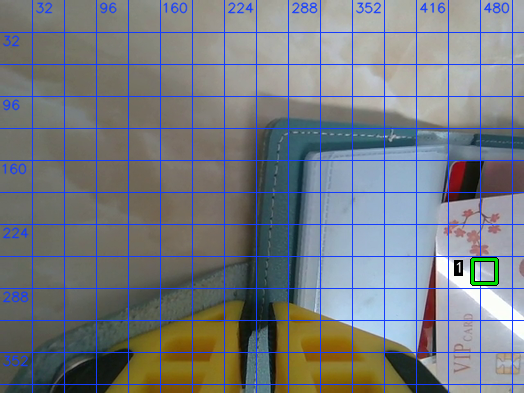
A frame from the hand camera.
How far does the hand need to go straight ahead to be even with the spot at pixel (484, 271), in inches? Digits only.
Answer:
1.2
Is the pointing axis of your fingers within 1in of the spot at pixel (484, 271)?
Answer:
no
